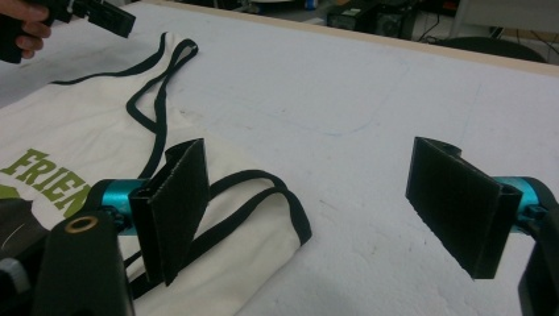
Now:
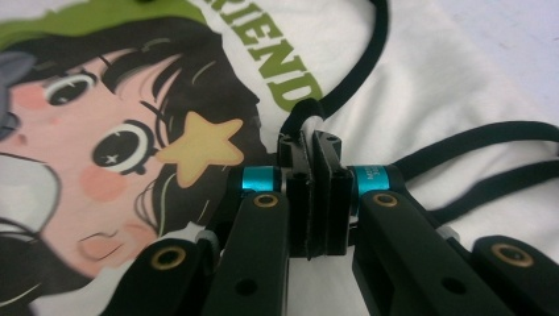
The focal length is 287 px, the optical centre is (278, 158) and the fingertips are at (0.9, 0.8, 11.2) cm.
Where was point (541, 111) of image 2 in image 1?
[266, 161]
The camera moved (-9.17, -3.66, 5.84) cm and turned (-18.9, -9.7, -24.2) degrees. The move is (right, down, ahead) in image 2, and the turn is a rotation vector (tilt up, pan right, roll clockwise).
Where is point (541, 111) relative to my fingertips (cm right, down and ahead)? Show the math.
Same point in image 1: (266, 161)
Lens distortion: small
Corrected for the turn = (266, 161) rotated by (18.9, 9.7, 24.2) degrees = (335, 70)
Parallax in x = 335 - 541 = -206 px
Pixels from centre = 335 - 278 = 57 px
Depth = (focal length · move right - pixels from centre · move ahead) / parallax = (287 · (-9.17) - 57 · 5.84) / (-206) = (-2631.79 - 332.88) / (-206) = -2964.67 / (-206) = 14.4 cm
Right of the camera = (x - centre x) · depth / focal length = (541 - 278) · 14.4 / 287 = 13.2 cm
Down from the camera = (y - centre y) · depth / focal length = (111 - 158) · 14.4 / 287 = -2.4 cm
Offset = (right, down, depth) - fingertips = (13.2, -2.4, 14.4) - (0.9, 0.8, 11.2) = (12.3, -3.2, 3.2) cm
Between the fingers? no
